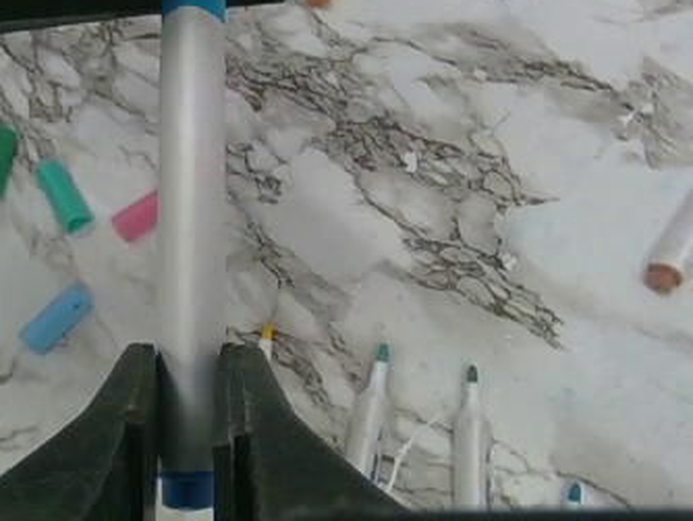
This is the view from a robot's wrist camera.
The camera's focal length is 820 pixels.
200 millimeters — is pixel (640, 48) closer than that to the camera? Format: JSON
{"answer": false}

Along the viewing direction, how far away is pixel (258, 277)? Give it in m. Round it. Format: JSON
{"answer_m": 0.33}

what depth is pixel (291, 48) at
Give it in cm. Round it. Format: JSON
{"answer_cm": 35}

